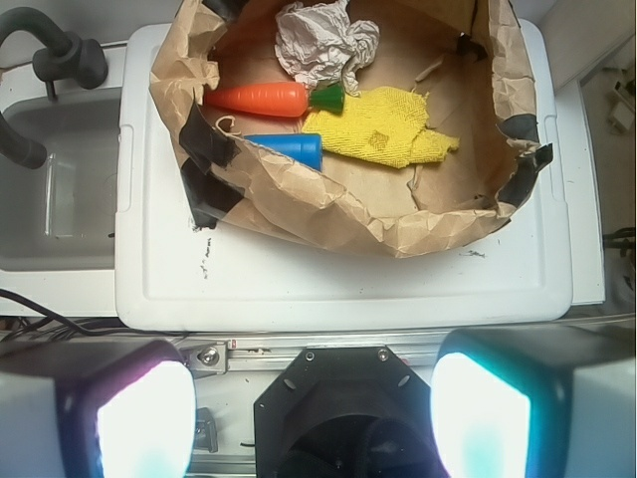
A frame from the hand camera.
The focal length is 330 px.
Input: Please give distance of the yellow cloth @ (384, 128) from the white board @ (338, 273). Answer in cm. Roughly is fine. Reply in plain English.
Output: About 13 centimeters, straight-line.
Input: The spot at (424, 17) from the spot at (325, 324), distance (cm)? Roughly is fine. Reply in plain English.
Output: 28 centimeters or so.
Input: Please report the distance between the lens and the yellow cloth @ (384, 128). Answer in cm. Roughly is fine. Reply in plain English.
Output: 28 centimeters.
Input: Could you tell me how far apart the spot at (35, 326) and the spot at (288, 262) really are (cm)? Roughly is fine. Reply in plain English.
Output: Looks like 26 centimeters.
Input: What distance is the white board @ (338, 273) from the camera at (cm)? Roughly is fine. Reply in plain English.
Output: It's roughly 28 centimeters from the lens.
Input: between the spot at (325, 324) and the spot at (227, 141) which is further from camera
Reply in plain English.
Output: That's the spot at (325, 324).
